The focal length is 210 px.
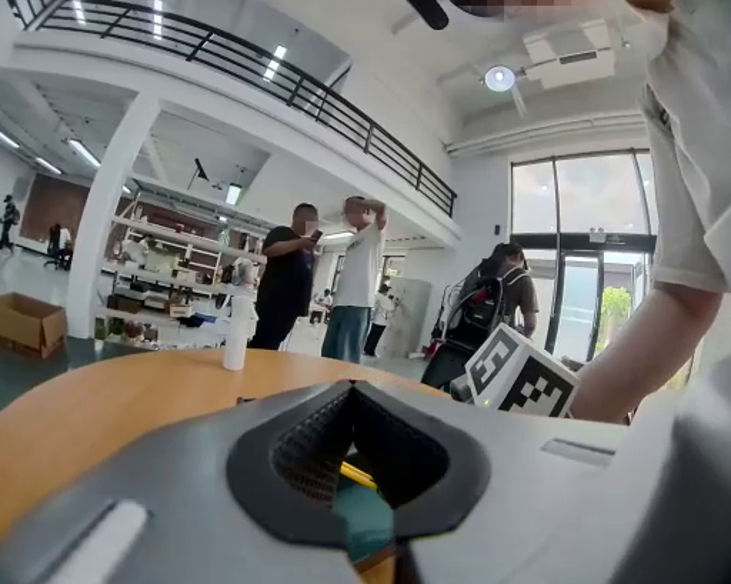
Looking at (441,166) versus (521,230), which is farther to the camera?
(441,166)

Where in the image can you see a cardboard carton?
(26, 321)

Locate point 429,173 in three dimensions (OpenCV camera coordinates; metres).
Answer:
(1.306, -2.374, 3.917)

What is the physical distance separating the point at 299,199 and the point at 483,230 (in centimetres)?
361.7

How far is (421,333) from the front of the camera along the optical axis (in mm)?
4664

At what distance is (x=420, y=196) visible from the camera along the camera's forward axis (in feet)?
10.692

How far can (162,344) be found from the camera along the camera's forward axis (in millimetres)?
1778

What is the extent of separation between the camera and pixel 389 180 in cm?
279.6

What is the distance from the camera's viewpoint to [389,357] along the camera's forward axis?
4.628 metres

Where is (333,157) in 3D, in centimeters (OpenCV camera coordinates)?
(-36.9, -159.4, 226.7)

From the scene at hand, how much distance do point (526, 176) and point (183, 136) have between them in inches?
238.34

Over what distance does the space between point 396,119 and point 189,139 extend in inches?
133.38

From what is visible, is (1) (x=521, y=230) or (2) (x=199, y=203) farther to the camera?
(1) (x=521, y=230)

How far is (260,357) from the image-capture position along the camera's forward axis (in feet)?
2.100

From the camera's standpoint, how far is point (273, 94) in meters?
1.885

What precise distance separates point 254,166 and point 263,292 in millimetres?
2429

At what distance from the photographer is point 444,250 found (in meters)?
4.550

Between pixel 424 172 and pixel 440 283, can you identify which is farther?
pixel 440 283
